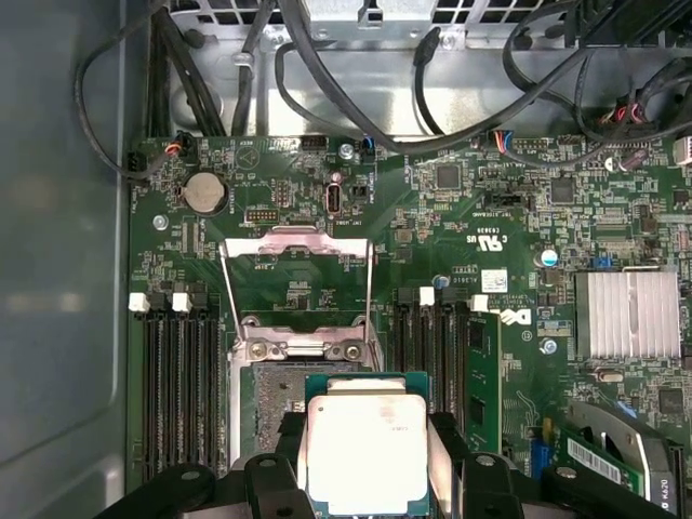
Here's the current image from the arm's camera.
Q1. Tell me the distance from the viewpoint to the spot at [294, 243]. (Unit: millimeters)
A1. Around 214 mm

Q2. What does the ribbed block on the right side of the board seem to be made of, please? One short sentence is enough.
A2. It seems to be made of silver-coloured metal.

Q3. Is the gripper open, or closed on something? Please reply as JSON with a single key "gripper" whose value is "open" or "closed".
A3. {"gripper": "closed"}

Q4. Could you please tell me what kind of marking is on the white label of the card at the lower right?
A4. A barcode

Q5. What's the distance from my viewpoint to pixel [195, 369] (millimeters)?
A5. Around 211 mm

